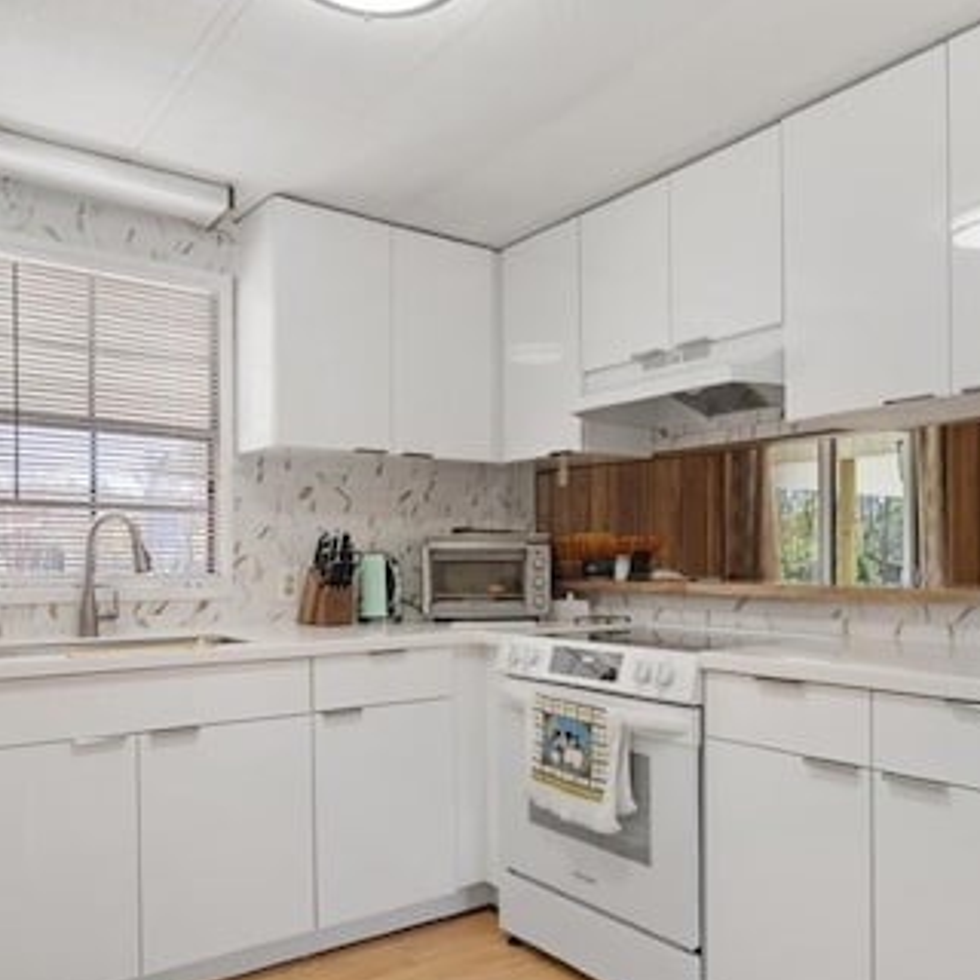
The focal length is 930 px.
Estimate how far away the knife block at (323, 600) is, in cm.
325.2
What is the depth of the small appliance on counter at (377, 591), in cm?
339.1
